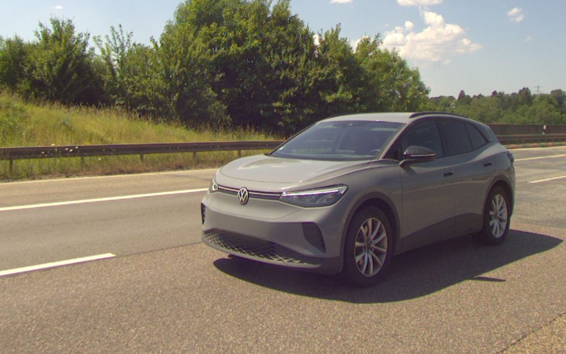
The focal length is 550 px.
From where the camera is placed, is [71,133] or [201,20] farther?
[201,20]

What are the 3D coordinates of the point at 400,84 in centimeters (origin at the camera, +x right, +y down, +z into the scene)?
(726, -562, 3531)

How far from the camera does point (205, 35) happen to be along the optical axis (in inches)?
1139

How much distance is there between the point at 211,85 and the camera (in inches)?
1179

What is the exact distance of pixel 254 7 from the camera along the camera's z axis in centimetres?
3039

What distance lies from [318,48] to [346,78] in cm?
253

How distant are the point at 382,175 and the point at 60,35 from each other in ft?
82.5

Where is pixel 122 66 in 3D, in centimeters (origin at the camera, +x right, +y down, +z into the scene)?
(-852, -558, 2816)

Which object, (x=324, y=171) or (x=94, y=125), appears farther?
(x=94, y=125)

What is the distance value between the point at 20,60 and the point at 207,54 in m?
9.24

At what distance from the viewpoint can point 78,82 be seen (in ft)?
86.1

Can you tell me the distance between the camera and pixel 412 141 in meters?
5.98

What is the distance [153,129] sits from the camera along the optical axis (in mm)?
20725

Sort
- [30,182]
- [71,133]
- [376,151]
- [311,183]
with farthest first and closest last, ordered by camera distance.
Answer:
[71,133] → [30,182] → [376,151] → [311,183]

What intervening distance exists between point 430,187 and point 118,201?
6.06 m

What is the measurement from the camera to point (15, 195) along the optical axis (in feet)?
33.9

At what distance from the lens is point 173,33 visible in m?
27.6

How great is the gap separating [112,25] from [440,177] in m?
25.1

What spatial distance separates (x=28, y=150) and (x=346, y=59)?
19.7 meters

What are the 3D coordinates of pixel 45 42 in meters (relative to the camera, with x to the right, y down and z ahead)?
(-11.97, -6.50, 26.22)

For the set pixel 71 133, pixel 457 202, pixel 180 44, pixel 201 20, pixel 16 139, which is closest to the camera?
pixel 457 202

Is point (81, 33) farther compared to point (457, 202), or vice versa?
point (81, 33)

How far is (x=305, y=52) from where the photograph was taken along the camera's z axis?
2967cm
